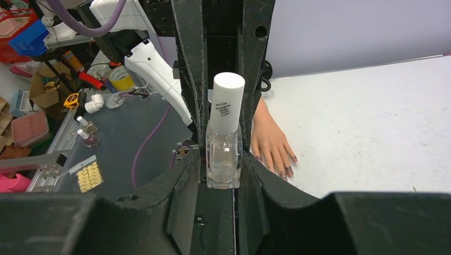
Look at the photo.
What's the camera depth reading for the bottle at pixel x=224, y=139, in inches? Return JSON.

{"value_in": 5.0}

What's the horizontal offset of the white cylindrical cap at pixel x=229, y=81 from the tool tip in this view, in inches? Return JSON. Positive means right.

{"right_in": 0.2}

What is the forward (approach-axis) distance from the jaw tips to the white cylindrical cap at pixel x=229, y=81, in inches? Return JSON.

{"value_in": 0.2}

